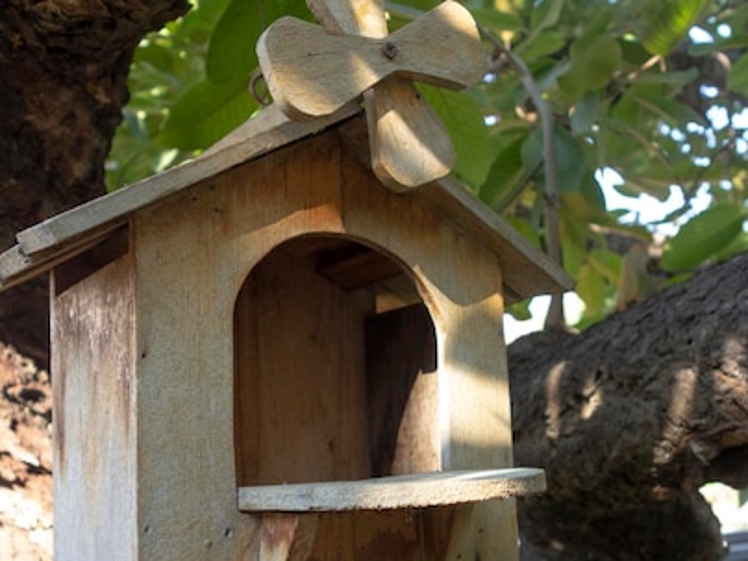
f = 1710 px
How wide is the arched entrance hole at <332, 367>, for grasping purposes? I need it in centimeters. 11.2 centimeters
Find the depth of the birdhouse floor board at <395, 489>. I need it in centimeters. 72.1 centimeters
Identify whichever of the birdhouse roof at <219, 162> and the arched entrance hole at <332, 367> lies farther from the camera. the arched entrance hole
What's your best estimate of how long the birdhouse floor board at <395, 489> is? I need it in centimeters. 13.0 centimeters
